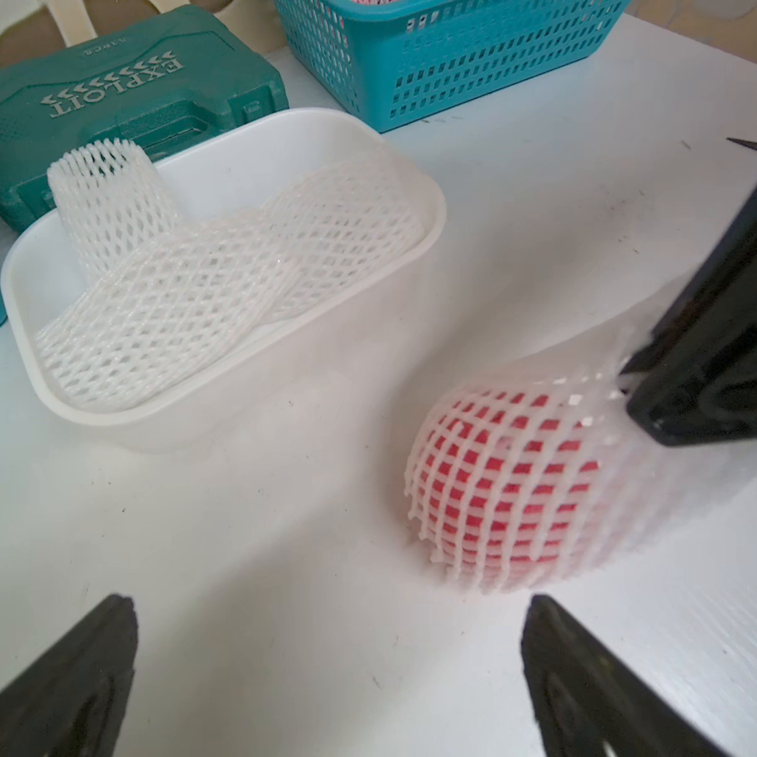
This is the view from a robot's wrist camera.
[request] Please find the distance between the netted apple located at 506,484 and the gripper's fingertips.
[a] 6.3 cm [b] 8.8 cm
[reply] [b] 8.8 cm
